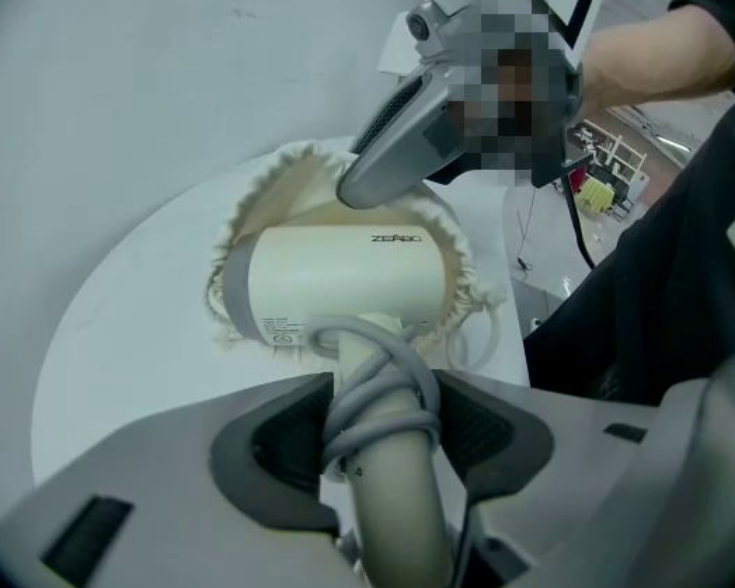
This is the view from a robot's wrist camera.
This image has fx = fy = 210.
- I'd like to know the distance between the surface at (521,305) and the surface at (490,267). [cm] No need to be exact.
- Approximately 121 centimetres.
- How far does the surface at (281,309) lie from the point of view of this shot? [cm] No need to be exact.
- Around 10 centimetres.
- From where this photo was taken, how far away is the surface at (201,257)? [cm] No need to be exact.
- Maybe 22 centimetres.
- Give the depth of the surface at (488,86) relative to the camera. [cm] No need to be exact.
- Approximately 6 centimetres.
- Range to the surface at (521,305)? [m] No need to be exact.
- It's 1.14 metres away.
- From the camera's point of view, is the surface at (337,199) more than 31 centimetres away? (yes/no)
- no
